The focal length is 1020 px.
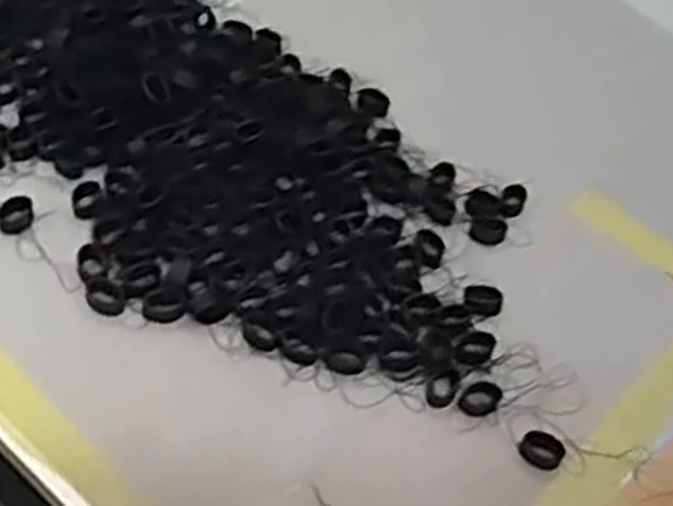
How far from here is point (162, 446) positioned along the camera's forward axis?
0.462 m

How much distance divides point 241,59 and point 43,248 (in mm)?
173

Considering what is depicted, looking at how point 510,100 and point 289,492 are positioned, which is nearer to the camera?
point 289,492

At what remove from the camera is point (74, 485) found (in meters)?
0.442

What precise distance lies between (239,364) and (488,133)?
0.368m

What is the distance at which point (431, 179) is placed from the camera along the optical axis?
23.47 inches

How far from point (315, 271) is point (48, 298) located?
0.436 feet

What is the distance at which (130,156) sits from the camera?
1.817ft

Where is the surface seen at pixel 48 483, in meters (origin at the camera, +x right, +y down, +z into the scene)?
(-0.124, 0.099, 0.442)

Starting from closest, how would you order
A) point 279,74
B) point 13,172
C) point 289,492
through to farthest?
point 289,492 < point 13,172 < point 279,74

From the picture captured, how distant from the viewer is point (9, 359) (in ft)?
1.562

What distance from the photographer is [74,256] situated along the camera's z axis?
513 millimetres

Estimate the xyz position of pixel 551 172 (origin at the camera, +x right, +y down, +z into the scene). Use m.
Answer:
(0.159, -0.060, 0.751)

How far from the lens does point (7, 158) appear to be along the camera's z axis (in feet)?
1.824

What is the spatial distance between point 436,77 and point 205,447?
0.439 meters

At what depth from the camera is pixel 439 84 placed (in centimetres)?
81.3

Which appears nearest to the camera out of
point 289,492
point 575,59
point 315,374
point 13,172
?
point 289,492

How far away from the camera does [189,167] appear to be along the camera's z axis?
0.559 metres

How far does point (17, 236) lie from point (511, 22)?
1.318 ft

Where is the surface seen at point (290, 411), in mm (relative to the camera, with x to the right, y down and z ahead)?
(-22, 76, 485)

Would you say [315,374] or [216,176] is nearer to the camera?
[315,374]

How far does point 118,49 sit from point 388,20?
0.977ft
